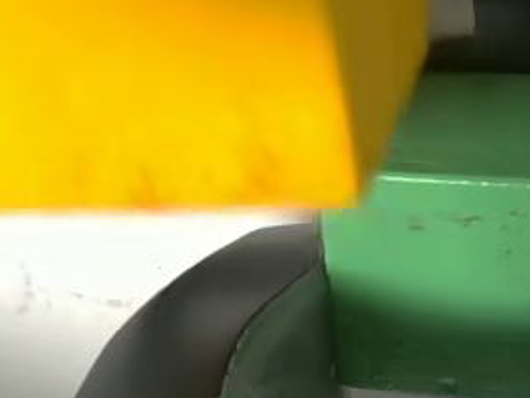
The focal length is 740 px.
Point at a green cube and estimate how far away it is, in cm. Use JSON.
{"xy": [470, 270], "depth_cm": 9.9}
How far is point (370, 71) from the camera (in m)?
0.061
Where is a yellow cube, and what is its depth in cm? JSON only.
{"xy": [80, 25], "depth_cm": 5.3}
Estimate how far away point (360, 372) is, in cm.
11.3
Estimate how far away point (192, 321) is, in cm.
9.6
